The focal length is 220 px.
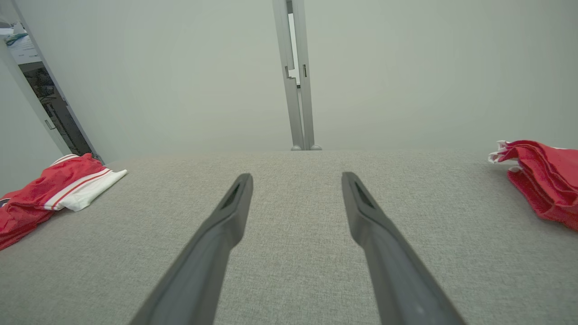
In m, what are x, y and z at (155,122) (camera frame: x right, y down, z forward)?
(-0.524, -0.154, 0.875)

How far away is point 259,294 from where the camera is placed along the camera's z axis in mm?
204

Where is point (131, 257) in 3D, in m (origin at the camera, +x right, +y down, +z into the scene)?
(-0.188, 0.117, 0.262)

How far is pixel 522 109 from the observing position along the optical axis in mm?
586

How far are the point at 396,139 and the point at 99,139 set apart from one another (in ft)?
4.066

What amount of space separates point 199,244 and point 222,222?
1.2 centimetres

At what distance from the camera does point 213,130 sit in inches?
32.91

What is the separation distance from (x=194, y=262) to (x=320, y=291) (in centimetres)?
17.0

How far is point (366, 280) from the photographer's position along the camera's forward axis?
20.1cm

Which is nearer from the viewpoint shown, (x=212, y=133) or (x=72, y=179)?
(x=72, y=179)

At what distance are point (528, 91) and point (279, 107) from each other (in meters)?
0.694

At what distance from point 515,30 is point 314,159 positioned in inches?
23.73

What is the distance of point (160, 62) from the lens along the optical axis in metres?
0.750

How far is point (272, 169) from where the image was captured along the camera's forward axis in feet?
1.305

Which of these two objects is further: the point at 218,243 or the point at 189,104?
the point at 189,104

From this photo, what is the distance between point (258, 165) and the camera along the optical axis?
418 mm

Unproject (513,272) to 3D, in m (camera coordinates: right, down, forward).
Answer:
(0.202, 0.100, 0.188)

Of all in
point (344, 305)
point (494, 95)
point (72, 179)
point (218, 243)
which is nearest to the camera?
point (218, 243)

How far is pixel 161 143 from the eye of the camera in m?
0.922

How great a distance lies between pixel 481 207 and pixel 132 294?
40.1cm

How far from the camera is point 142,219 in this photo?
0.320 metres

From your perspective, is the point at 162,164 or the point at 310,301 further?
the point at 162,164

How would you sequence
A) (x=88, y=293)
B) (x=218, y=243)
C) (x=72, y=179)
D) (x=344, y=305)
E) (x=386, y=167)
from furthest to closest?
(x=72, y=179) > (x=386, y=167) > (x=88, y=293) > (x=344, y=305) > (x=218, y=243)
